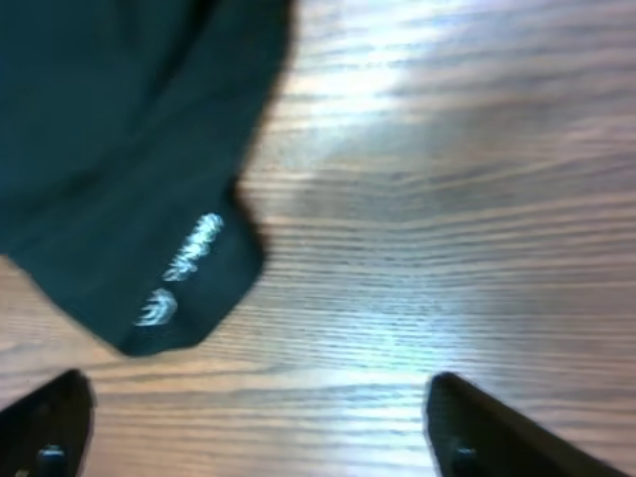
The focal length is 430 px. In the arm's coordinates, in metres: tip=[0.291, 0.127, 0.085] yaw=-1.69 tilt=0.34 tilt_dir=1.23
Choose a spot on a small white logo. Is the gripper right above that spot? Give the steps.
Small white logo: pixel (160, 306)
Going straight down, the gripper lands at: (336, 242)
Gap right in the image ≈ -0.085 m
Gap up in the image ≈ -0.043 m
Image right, in the arm's axes = (cos(yaw), sin(yaw)) = (cos(-1.69), sin(-1.69)) = (-0.119, -0.993)
Image up, in the arm's axes = (-sin(yaw), cos(yaw)) = (0.993, -0.119)
Move = gap right × image right + gap up × image up = -0.085 × (-0.119, -0.993) + (-0.043) × (0.993, -0.119) = (-0.033, 0.090) m
New position = tip + move = (0.291, 0.127) + (-0.033, 0.090) = (0.258, 0.217) m
Length of the move = √((-0.033)² + 0.090²) = 0.096 m
Lined up (within 0.02 m)? 0.096 ≥ 0.02, so no
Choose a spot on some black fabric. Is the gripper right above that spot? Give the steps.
Black fabric: pixel (48, 117)
Going straight down, the gripper lands at: (336, 242)
Gap right in the image ≈ -0.142 m
Gap up in the image ≈ 0.048 m
Image right, in the arm's axes = (cos(yaw), sin(yaw)) = (cos(-1.69), sin(-1.69)) = (-0.119, -0.993)
Image up, in the arm's axes = (-sin(yaw), cos(yaw)) = (0.993, -0.119)
Move = gap right × image right + gap up × image up = -0.142 × (-0.119, -0.993) + 0.048 × (0.993, -0.119) = (0.065, 0.135) m
New position = tip + move = (0.291, 0.127) + (0.065, 0.135) = (0.356, 0.262) m
Length of the move = √(0.065² + 0.135²) = 0.150 m
Lined up (within 0.02 m)? 0.150 ≥ 0.02, so no
